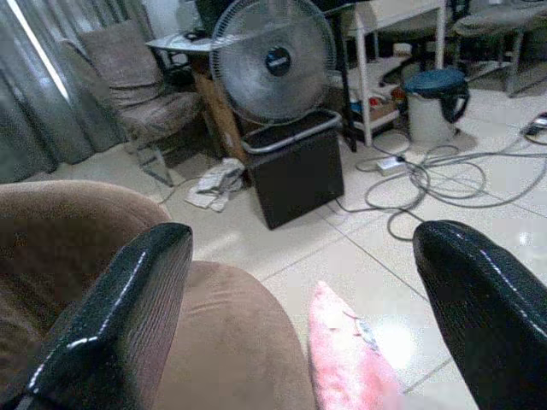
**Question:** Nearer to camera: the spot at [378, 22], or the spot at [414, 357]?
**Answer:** spot at [414, 357]

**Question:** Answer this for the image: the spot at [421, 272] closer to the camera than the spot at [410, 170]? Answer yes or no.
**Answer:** Yes.

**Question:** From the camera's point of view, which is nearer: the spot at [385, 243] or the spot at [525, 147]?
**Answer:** spot at [385, 243]

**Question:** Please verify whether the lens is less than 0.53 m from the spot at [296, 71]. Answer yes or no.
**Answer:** No.

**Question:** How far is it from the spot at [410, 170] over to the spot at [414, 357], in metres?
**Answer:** 0.88

